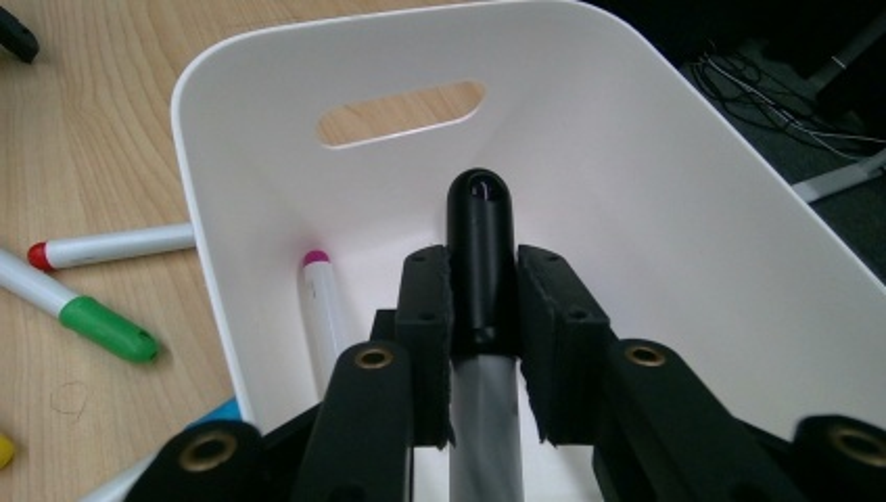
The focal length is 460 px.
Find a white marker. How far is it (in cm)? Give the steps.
Location: (327, 339)
Edges: (308, 324), (343, 318)
Size in the image = sqrt((343 - 308)**2 + (324 - 318)**2) = 36 px
Actual size ~ 1.9 cm
Distance from the camera = focal length * actual size / size in the image = 460 * 1.9 / 36 = 24.3 cm
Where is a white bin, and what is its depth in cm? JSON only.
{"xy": [721, 275], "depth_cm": 18.7}
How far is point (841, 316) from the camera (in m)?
0.154
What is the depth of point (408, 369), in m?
0.066
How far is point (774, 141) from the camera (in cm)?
148.2
